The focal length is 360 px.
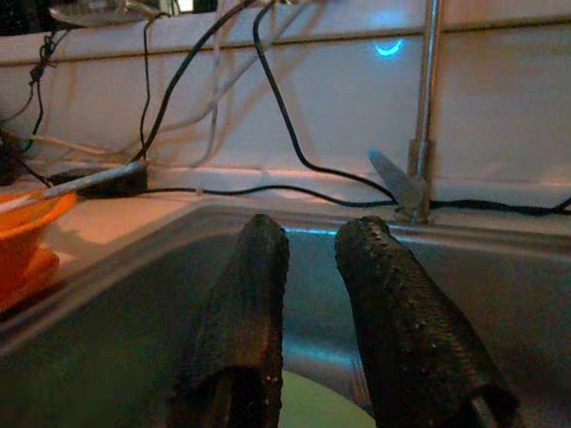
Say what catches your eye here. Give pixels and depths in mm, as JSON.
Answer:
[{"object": "faucet", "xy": [427, 107], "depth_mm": 352}]

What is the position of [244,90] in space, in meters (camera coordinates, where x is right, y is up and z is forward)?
(-0.053, 0.155, 0.464)

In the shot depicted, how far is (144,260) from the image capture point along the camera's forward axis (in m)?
0.34

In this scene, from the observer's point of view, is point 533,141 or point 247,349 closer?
point 247,349

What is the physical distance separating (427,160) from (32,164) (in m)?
0.65

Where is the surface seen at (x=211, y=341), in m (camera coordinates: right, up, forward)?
(-0.012, -0.022, 0.060)

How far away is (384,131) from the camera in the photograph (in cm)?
41.3

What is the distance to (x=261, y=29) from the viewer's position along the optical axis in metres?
0.40

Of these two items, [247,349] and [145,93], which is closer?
[247,349]

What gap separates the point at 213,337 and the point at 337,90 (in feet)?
1.31

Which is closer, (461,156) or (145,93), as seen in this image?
(461,156)

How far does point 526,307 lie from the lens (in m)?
0.33

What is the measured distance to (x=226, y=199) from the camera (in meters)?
0.50

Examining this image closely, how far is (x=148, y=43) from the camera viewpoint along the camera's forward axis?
47.0cm

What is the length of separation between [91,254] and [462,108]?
41.1 cm

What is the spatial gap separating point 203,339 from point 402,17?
0.39m

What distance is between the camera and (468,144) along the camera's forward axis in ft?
1.32

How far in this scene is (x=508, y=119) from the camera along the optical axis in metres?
0.38
